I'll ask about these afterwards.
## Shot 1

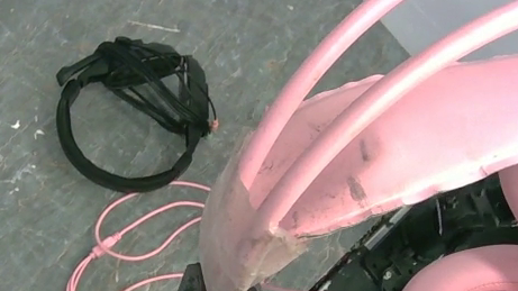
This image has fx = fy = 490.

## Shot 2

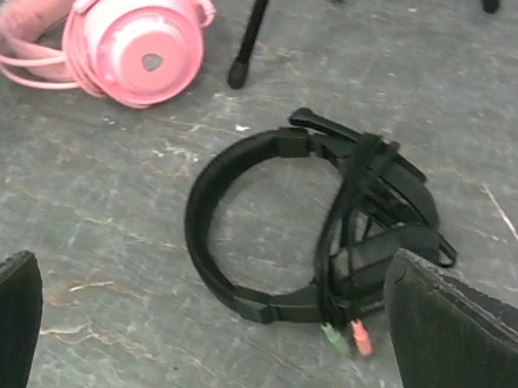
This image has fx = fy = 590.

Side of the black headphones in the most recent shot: right.
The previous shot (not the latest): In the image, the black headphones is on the left.
